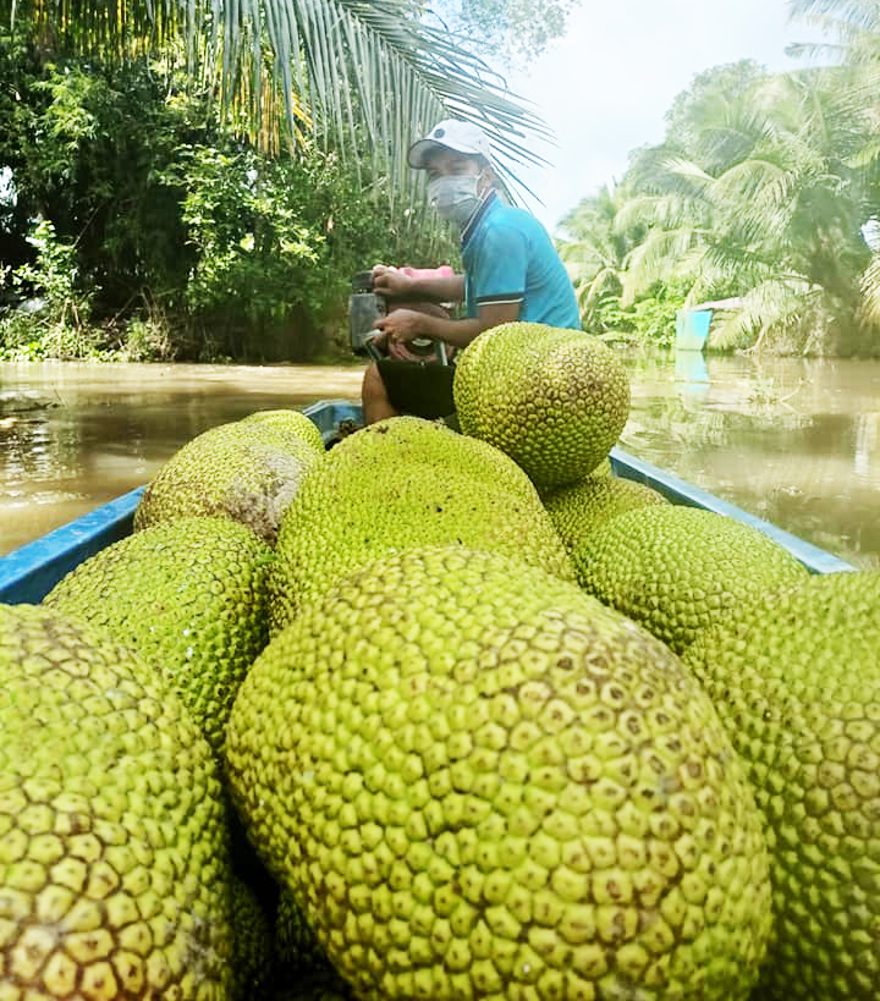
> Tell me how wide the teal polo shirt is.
0.44 meters
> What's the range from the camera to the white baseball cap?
3.80 meters
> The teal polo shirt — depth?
3.53 meters
